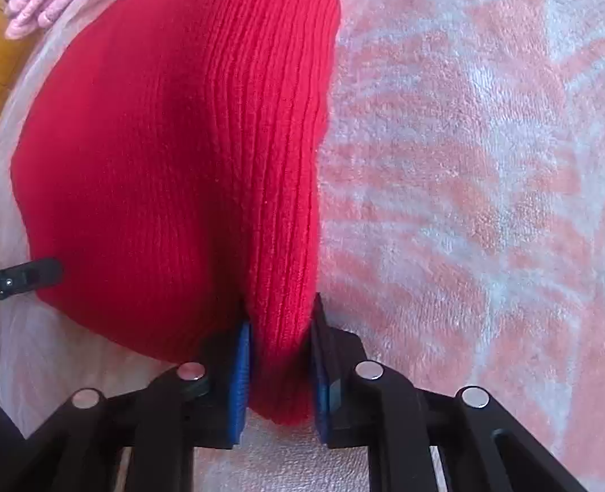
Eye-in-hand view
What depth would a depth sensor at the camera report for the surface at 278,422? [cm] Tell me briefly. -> Looks like 10.5 cm.
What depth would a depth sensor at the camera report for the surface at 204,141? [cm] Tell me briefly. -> Looks like 10.4 cm.
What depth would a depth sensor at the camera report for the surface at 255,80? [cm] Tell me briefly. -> Looks like 9.6 cm.
